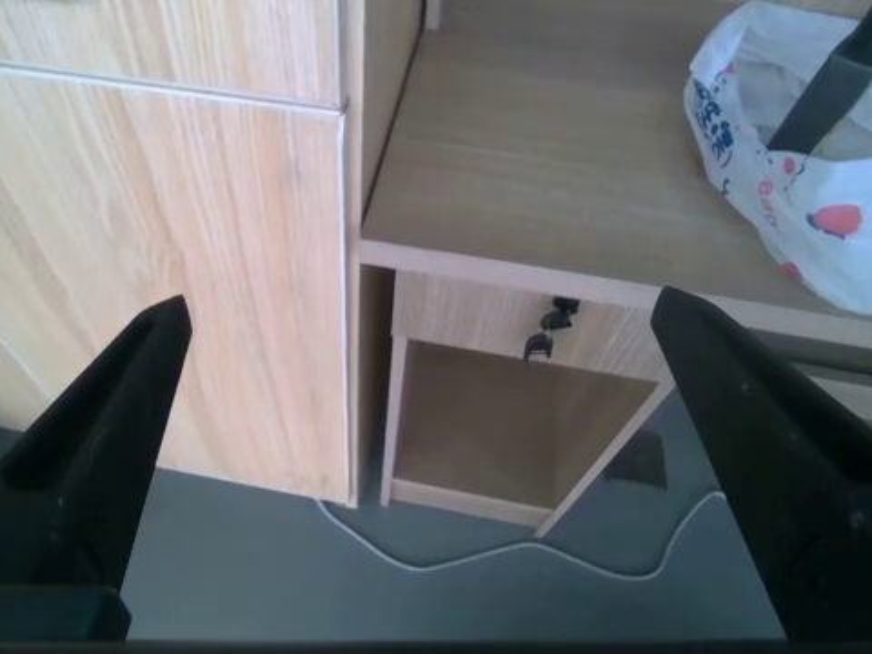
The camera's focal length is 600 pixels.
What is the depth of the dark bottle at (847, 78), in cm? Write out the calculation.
True span: about 3.8 cm
Endpoints: (825, 60), (863, 90)
Span in pixels = sqrt((863 - 825)^2 + (90 - 60)^2) = 48 px
Depth = focal length * true span / span in pixels = 600 * 3.8 / 48 = 47.5 cm
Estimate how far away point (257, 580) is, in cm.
98.1
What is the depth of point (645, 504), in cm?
109.3
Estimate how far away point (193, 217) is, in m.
0.501
